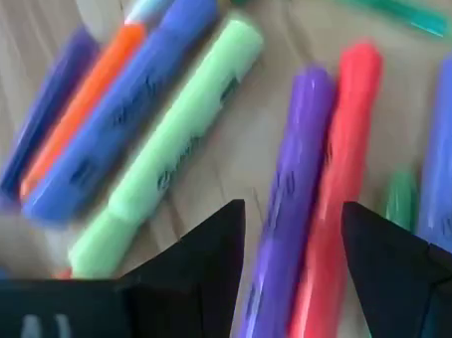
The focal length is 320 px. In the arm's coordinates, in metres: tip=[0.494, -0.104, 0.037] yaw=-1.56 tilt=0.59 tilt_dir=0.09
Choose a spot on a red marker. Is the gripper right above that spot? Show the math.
Red marker: pixel (322, 284)
Going straight down, the gripper lands at: (299, 219)
Error right in the picture: about 0.008 m
Error up in the picture: about -0.022 m
Picture right, in the arm's axes = (cos(yaw), sin(yaw)) = (cos(-1.56), sin(-1.56)) = (0.011, -1.000)
Picture up, in the arm's axes = (-sin(yaw), cos(yaw)) = (1.000, 0.011)
Move = error right * picture right + error up * picture up = 0.008 * (0.011, -1.000) + (-0.022) * (1.000, 0.011) = (-0.022, -0.008) m
New position = tip + move = (0.494, -0.104) + (-0.022, -0.008) = (0.472, -0.112) m
Length of the move = sqrt((-0.022)^2 + (-0.008)^2) = 0.023 m
Lined up (within 0.02 m)? 0.023 >= 0.02, so no
